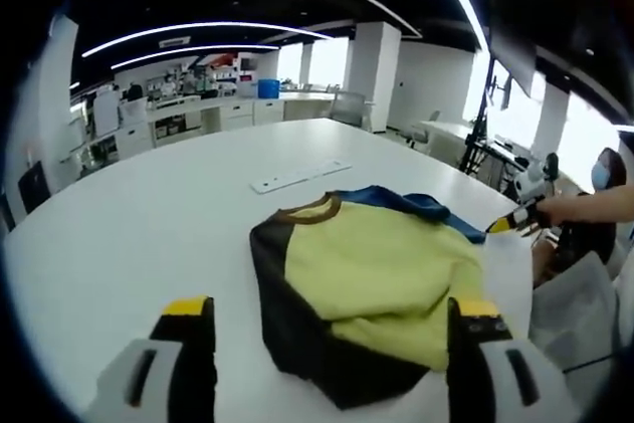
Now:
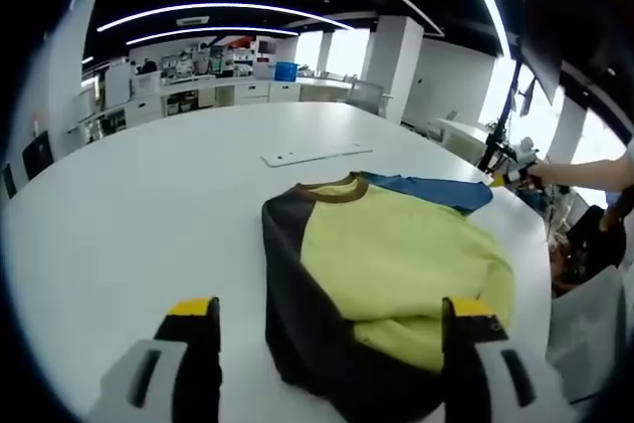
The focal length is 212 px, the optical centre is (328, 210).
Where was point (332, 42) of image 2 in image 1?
[312, 53]
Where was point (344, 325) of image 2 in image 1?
[322, 325]
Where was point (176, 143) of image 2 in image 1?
[170, 175]
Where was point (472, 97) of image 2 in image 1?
[454, 95]
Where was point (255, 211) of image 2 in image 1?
[243, 238]
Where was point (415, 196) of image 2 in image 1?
[386, 207]
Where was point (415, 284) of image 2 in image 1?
[383, 288]
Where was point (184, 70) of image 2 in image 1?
[169, 93]
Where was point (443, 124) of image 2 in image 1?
[427, 125]
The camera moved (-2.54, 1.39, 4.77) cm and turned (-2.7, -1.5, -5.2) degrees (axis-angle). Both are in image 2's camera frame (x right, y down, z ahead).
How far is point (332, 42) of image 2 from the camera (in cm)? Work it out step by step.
In image 1: (312, 53)
Lens distortion: too large to triangulate
Depth: about 497.1 cm
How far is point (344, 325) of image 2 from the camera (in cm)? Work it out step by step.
In image 1: (322, 325)
Lens distortion: too large to triangulate
Depth: about 15.8 cm
